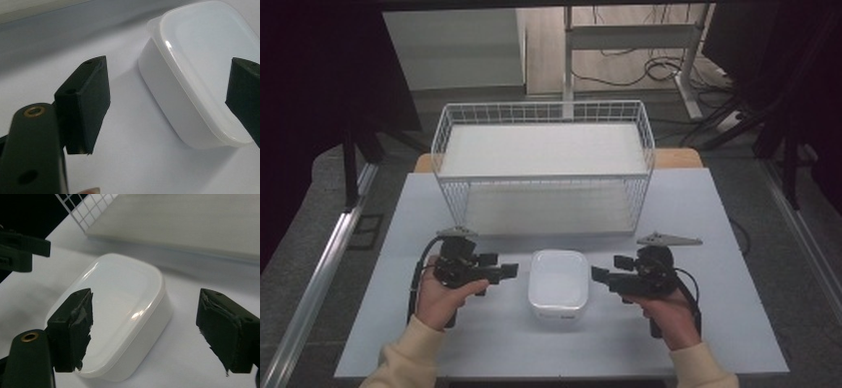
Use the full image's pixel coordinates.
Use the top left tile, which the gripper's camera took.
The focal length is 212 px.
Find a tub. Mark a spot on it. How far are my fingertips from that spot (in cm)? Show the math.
Where the fingertips would meet: at (164, 68), depth: about 10.8 cm
Tub: at (201, 69), depth: about 16.6 cm
Forward = object depth - fingertip depth = 16.6 - 10.8 = 5.8 cm
Right of the fingertips: about 3.2 cm
Down from the fingertips: about -0.2 cm
Straight-line distance = sqrt(forward^2 + right^2 + down^2) = sqrt(5.8^2 + 3.2^2 + (-0.2)^2) = 6.6 cm
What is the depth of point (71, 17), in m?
0.209
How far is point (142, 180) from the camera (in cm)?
17.3
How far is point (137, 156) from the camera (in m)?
0.180
